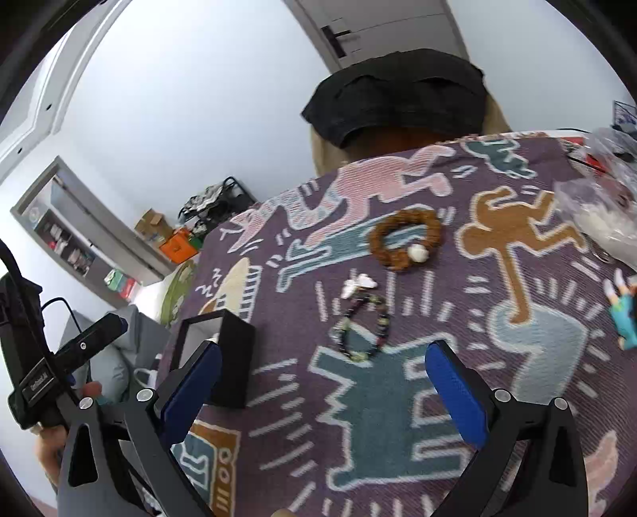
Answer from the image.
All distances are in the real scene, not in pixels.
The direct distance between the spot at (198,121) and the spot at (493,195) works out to 73.4 inches.
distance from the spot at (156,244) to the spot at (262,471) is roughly 108.8 inches
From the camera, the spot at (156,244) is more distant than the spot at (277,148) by 26.1 inches.
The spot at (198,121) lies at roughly 53.4 inches from the camera.
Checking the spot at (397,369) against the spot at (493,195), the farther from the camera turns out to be the spot at (493,195).
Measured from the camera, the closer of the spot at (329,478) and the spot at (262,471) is the spot at (329,478).
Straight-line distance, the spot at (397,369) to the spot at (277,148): 68.6 inches.
